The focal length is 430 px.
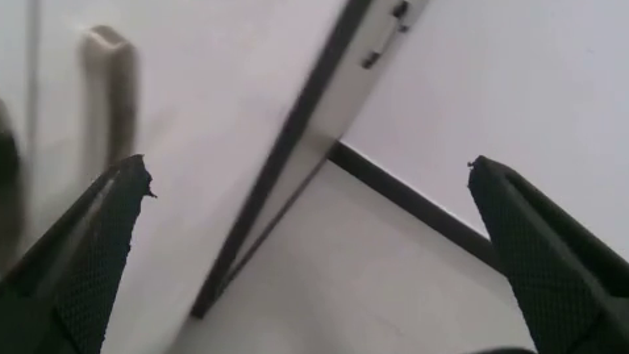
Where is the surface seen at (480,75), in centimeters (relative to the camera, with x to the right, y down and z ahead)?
(48.5, -29.9, 131.5)

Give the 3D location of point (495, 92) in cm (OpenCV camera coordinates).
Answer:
(54.0, -25.5, 134.9)

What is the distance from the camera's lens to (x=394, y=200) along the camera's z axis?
130.2 cm

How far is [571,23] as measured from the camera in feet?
3.973

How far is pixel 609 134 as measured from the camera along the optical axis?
4.151 feet

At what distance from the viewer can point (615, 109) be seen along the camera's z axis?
48.66 inches

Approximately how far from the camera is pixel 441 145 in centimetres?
128.4

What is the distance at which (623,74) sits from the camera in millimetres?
1193

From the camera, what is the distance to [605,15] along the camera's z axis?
1.150 m

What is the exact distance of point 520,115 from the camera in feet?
4.467

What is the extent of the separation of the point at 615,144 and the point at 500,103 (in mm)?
316

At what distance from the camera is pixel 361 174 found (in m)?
1.287

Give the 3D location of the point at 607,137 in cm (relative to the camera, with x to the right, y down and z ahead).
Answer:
(81.6, -11.0, 127.3)

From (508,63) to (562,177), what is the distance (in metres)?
0.383

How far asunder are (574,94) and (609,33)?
18.6cm
